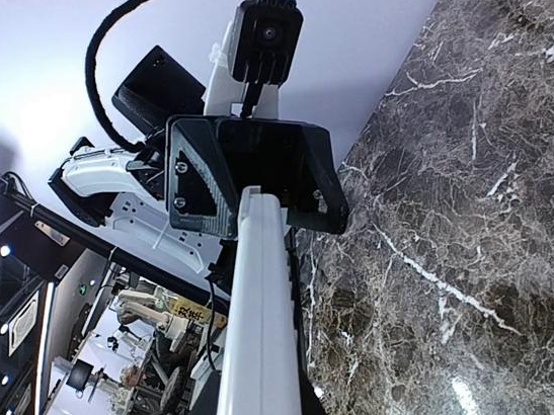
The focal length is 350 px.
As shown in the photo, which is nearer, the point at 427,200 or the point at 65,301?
the point at 427,200

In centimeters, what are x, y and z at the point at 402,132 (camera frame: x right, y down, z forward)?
(18.9, -11.2, 49.0)

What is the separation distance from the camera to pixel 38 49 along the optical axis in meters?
0.61

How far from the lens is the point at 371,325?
34.6 cm

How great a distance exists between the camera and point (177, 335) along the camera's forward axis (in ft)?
4.45

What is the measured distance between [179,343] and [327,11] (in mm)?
1316

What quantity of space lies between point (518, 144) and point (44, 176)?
939 mm

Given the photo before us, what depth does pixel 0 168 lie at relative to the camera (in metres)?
0.73

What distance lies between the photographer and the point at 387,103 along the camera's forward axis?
59.8 cm

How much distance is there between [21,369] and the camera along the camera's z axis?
400.1 centimetres

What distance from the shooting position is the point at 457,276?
0.27 metres

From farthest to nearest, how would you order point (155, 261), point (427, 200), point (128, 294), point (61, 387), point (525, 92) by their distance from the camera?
point (61, 387), point (128, 294), point (155, 261), point (427, 200), point (525, 92)

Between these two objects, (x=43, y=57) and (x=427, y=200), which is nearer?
(x=427, y=200)

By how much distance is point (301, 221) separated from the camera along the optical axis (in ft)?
0.69

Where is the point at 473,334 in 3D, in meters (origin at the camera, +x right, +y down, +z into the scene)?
(0.147, 0.093, 0.218)

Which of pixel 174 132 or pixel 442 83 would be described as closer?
pixel 174 132

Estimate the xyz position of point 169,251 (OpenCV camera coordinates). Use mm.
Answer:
(-172, 71, 537)

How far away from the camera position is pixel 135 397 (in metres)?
2.81

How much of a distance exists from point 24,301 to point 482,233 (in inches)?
219.58

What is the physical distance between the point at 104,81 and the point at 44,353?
16.834 feet

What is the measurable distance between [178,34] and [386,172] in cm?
48.5

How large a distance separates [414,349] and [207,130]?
0.24 m

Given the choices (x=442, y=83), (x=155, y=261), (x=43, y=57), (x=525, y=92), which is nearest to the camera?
(x=525, y=92)
